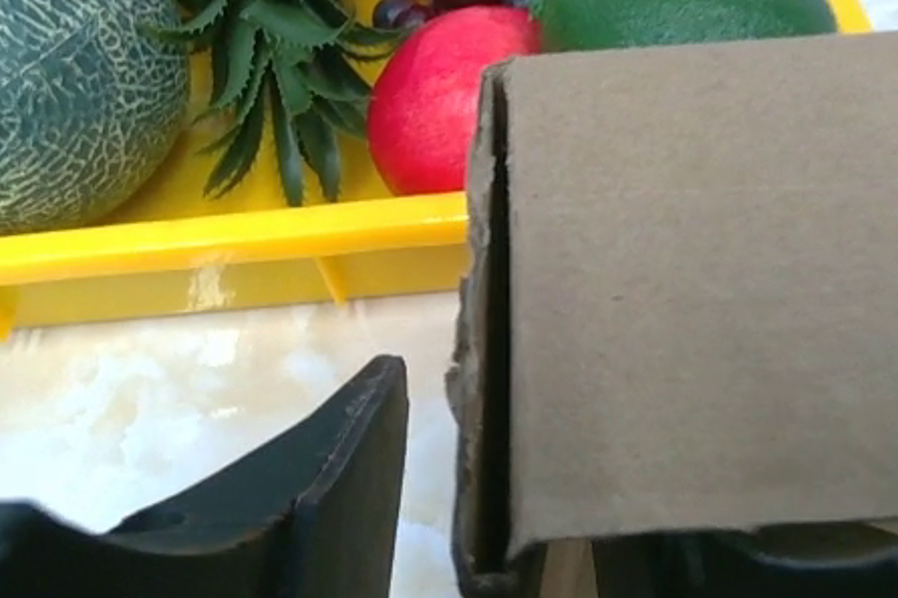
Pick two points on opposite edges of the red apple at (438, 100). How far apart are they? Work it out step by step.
Actual span ≈ 6.6 cm
Opposite edges: (389, 188), (490, 7)
Span in the image = √((490 - 389)² + (188 - 7)²) = 207 px
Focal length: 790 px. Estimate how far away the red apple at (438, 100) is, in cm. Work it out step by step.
Depth = focal length × actual span / span in the image = 790 × 6.6 / 207 = 25.2 cm
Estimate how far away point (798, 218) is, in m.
0.071
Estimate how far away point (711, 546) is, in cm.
6.1
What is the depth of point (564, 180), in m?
0.079
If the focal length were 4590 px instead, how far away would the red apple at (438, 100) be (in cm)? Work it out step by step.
Depth = focal length × actual span / span in the image = 4590 × 6.6 / 207 = 146.3 cm
